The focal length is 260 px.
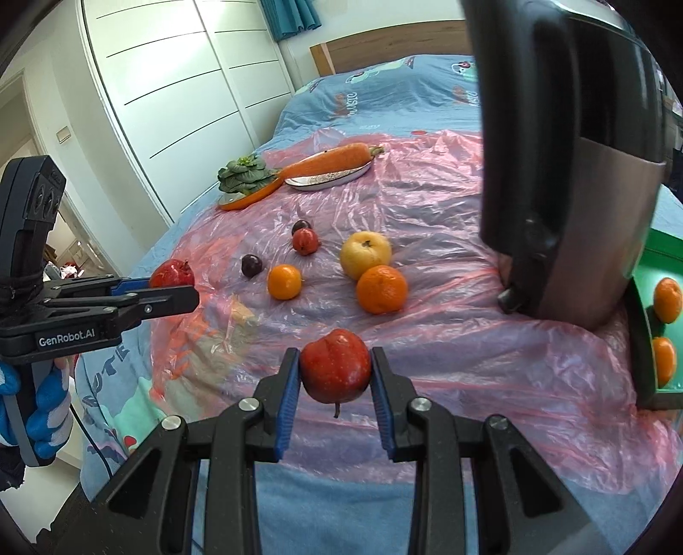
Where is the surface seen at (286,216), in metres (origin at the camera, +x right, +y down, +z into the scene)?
(-0.075, -0.111, 0.406)

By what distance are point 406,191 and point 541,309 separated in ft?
0.79

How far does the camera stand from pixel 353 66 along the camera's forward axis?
4.173 feet

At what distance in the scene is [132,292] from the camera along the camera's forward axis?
122mm

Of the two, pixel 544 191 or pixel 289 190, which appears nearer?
pixel 544 191

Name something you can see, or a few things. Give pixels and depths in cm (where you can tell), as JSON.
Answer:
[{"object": "smaller red apple", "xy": [335, 366], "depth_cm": 10.0}, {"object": "green tray", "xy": [640, 333]}]

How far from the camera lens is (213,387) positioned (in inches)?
8.75

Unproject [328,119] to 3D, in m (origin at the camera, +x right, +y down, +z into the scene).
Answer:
(-0.022, -0.746, 1.005)

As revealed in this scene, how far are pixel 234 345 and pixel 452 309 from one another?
212 mm

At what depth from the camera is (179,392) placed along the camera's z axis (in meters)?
0.23

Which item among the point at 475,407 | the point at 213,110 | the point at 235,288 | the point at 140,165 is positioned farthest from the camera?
the point at 213,110

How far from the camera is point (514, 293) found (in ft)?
0.59

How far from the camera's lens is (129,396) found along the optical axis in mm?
247

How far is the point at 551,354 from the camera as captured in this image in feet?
0.45

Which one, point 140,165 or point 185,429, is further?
point 140,165

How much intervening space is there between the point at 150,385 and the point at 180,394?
63mm

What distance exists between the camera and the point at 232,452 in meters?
0.06

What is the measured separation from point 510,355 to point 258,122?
1.68 metres
